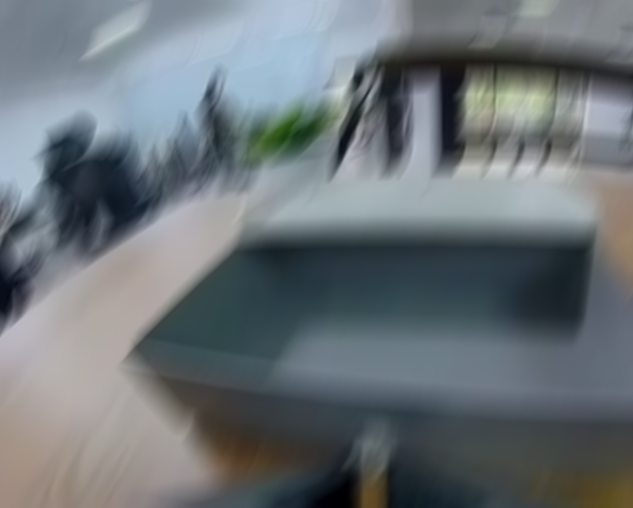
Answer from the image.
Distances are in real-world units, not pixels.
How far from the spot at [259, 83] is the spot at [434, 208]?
Roughly 17.7 ft.
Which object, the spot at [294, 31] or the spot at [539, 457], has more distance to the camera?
The spot at [294, 31], I'd say.
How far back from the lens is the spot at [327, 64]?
About 14.9 ft.
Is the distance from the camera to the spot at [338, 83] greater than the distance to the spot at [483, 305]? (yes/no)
Yes
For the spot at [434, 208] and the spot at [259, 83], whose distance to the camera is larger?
I'd go with the spot at [259, 83].
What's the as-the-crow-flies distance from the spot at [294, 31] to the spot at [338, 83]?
It comes to 3.3 ft.
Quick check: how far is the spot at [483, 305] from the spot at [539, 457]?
Looks like 0.4 ft.
